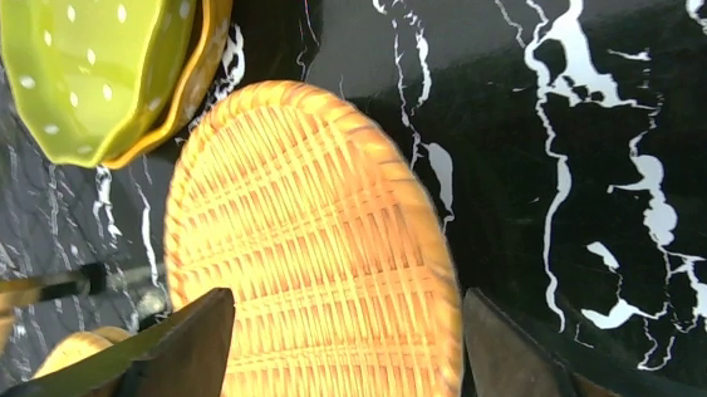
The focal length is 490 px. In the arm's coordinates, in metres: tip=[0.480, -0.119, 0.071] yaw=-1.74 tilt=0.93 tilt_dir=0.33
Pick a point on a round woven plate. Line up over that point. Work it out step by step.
Round woven plate: pixel (299, 211)
Where the gripper would land: (405, 281)
Error right in the picture ≈ -0.053 m
Error up in the picture ≈ 0.024 m
Picture right, in the arm's axes = (cos(yaw), sin(yaw)) = (cos(-1.74), sin(-1.74)) = (-0.168, -0.986)
Picture up, in the arm's axes = (-sin(yaw), cos(yaw)) = (0.986, -0.168)
Move = error right × picture right + error up × picture up = -0.053 × (-0.168, -0.986) + 0.024 × (0.986, -0.168) = (0.033, 0.048) m
New position = tip + move = (0.480, -0.119) + (0.033, 0.048) = (0.513, -0.071) m
Length of the move = √(0.033² + 0.048²) = 0.058 m
Already lined up (within 0.02 m)? 0.058 ≥ 0.02, so no
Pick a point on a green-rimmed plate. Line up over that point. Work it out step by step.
Green-rimmed plate: pixel (94, 4)
Where the gripper would land: (405, 281)
Error right in the picture ≈ -0.177 m
Error up in the picture ≈ 0.132 m
Picture right, in the arm's axes = (cos(yaw), sin(yaw)) = (cos(-1.74), sin(-1.74)) = (-0.168, -0.986)
Picture up, in the arm's axes = (-sin(yaw), cos(yaw)) = (0.986, -0.168)
Move = error right × picture right + error up × picture up = -0.177 × (-0.168, -0.986) + 0.132 × (0.986, -0.168) = (0.160, 0.152) m
New position = tip + move = (0.480, -0.119) + (0.160, 0.152) = (0.640, 0.033) m
Length of the move = √(0.160² + 0.152²) = 0.221 m
Already lined up (within 0.02 m)? 0.221 ≥ 0.02, so no
